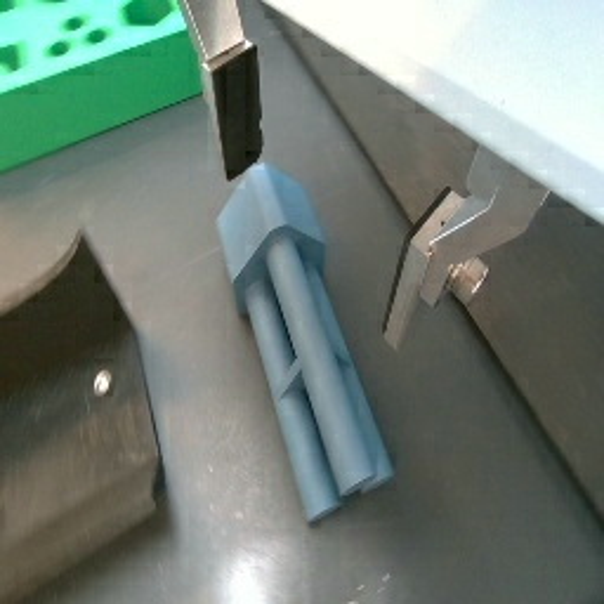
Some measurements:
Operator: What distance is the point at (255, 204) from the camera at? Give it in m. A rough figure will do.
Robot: ~0.22 m
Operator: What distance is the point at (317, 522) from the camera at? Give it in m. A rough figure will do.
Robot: ~0.20 m
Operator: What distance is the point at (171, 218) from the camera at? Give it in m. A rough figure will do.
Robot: ~0.29 m
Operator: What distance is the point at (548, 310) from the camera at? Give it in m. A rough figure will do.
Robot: ~0.21 m
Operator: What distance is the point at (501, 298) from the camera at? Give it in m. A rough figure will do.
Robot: ~0.23 m
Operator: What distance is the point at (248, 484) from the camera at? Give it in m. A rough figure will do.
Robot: ~0.21 m
